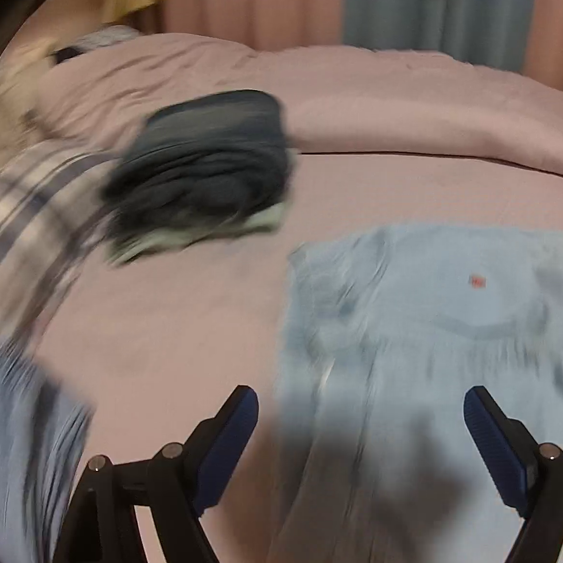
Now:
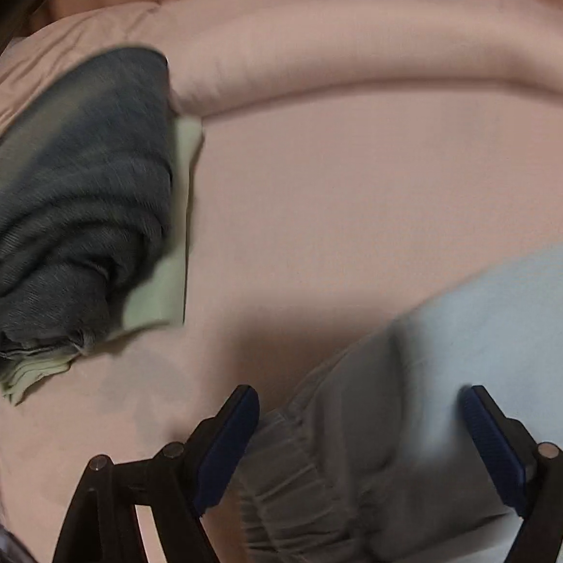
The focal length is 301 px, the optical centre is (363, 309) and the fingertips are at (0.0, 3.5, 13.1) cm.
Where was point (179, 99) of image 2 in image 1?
[289, 136]
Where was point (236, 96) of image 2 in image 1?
[327, 144]
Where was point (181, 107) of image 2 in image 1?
[290, 141]
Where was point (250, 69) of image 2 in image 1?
[334, 130]
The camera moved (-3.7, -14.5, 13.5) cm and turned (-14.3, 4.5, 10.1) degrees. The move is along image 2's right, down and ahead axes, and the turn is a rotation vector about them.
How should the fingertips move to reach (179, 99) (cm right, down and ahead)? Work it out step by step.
In image 1: (289, 136)
Lens distortion: too large to triangulate
Depth by eye: about 16.3 cm
Right of the camera: about -14.9 cm
Down from the camera: about -17.0 cm
Offset = (right, down, depth) - fingertips = (-14.9, -17.0, 16.3) - (0.0, 3.5, 13.1) = (-14.9, -20.5, 3.2) cm
Between the fingers? no
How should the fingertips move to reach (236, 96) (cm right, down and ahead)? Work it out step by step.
In image 1: (327, 144)
Lens distortion: too large to triangulate
Depth by eye: about 18.7 cm
Right of the camera: about -10.5 cm
Down from the camera: about -17.7 cm
Offset = (right, down, depth) - fingertips = (-10.5, -17.7, 18.7) - (0.0, 3.5, 13.1) = (-10.5, -21.2, 5.6) cm
Between the fingers? no
